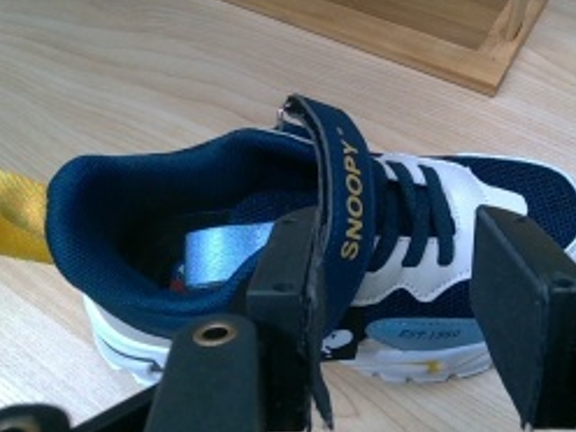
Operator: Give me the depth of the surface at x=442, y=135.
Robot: Its depth is about 10.7 inches.
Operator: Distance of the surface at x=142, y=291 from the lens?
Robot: Approximately 6.7 inches.
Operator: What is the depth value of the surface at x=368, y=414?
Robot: 8.4 inches, roughly.
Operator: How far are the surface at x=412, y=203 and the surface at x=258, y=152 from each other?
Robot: Approximately 2.3 inches.
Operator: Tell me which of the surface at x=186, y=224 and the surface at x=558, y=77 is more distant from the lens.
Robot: The surface at x=558, y=77 is deeper.
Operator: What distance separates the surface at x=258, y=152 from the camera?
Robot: Looks like 7.3 inches.
